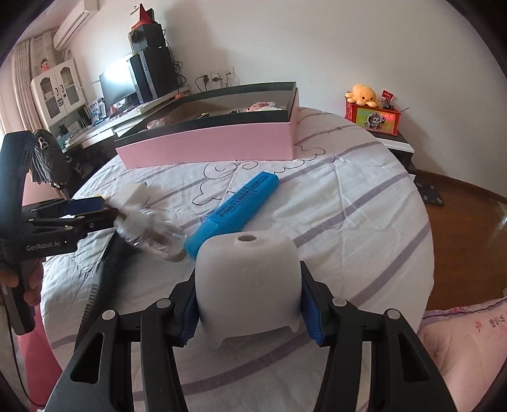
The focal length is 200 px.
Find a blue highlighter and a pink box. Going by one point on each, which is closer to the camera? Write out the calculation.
Blue highlighter: at (233, 215), depth ≈ 14.7 cm
Pink box: at (256, 140), depth ≈ 20.6 cm
Depths: 14.7 < 20.6
Closer: blue highlighter
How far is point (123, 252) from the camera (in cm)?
14.9
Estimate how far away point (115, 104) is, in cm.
132.9
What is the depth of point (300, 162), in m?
0.206
